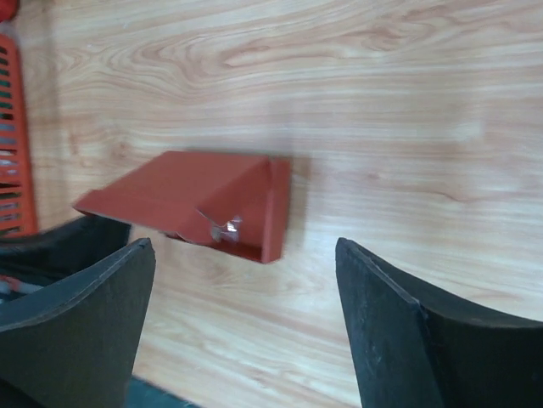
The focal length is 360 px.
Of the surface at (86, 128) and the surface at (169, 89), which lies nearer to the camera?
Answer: the surface at (169, 89)
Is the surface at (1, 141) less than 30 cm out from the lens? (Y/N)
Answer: N
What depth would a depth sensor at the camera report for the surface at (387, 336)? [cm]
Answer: 9.5 cm
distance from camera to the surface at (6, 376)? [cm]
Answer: 5.6 cm
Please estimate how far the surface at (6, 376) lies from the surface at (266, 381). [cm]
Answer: 32.5 cm
